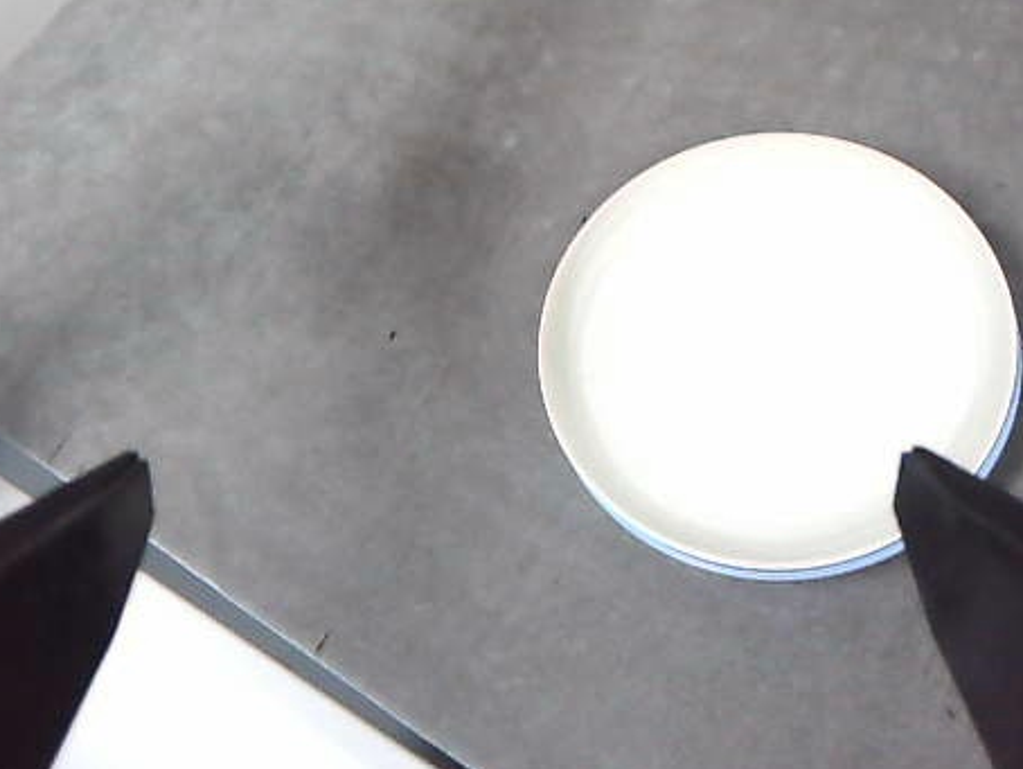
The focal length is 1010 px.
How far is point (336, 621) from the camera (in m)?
0.474
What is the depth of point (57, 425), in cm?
59.8
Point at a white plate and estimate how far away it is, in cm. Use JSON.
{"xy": [778, 314], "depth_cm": 47.2}
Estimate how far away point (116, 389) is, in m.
0.597
